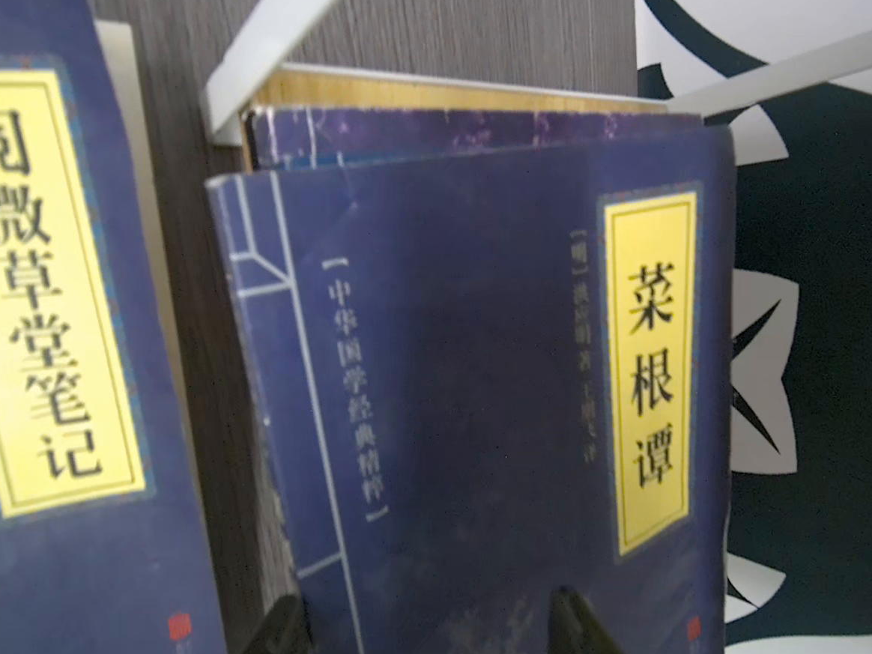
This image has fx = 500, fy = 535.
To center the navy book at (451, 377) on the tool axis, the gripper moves 4 mm right and 30 mm up.
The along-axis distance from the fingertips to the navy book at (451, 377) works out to 29 mm.
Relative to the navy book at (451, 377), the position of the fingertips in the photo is lower.
